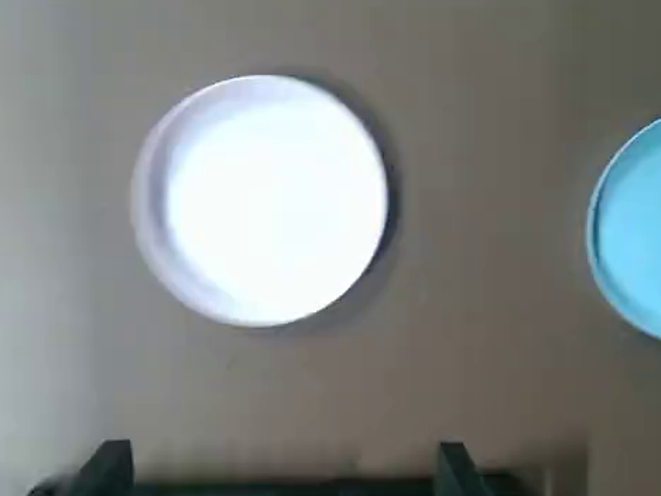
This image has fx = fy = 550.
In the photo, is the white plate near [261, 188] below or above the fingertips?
Above.
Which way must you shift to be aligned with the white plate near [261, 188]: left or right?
Left.
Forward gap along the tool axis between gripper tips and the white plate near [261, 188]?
284 mm.
